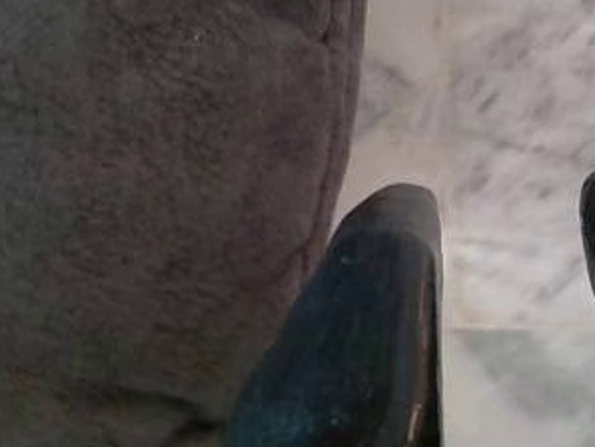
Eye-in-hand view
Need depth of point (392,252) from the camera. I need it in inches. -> Around 2.8 inches.
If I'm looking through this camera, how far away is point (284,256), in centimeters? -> Around 12.6 centimeters.
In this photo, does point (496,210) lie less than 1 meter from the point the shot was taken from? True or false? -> True.
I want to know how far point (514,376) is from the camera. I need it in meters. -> Around 0.655 meters.
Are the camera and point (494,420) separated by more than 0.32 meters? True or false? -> True.
